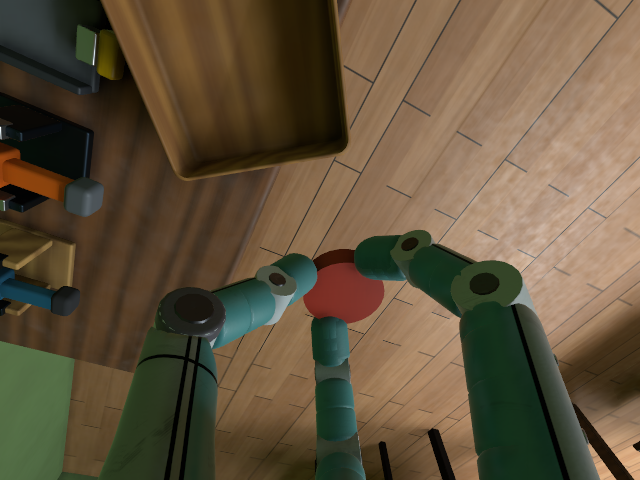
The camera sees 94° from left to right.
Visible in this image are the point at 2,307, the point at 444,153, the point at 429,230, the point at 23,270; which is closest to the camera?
the point at 2,307

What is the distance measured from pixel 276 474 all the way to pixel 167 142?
3254 millimetres

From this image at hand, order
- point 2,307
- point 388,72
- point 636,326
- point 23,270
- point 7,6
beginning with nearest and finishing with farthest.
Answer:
point 7,6 < point 2,307 < point 23,270 < point 388,72 < point 636,326

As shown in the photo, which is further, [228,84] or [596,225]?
[596,225]

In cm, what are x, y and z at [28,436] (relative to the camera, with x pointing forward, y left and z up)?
(161.3, 158.1, -106.6)

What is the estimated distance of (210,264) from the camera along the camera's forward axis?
520 millimetres

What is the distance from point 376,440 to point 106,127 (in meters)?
2.814

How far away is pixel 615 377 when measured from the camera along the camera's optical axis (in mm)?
2079

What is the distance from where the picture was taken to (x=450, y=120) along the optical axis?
46.03 inches

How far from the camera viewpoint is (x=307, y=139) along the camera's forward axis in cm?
41.1

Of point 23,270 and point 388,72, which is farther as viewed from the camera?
point 388,72

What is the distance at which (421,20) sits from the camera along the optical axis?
1002mm

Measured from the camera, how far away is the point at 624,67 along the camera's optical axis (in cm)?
109.1

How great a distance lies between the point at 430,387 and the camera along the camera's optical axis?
6.820 ft

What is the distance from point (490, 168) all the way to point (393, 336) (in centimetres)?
107.2

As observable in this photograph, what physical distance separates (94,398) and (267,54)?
2.590 meters

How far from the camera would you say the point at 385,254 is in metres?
0.096

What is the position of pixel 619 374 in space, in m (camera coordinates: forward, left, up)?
(2.063, -2.077, -0.933)

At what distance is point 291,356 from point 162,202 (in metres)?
1.617

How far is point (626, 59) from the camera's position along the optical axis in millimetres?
1078

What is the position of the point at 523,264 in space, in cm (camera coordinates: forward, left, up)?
(154.6, -105.8, -12.7)

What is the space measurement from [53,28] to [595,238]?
2.031 metres

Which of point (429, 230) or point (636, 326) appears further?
point (636, 326)
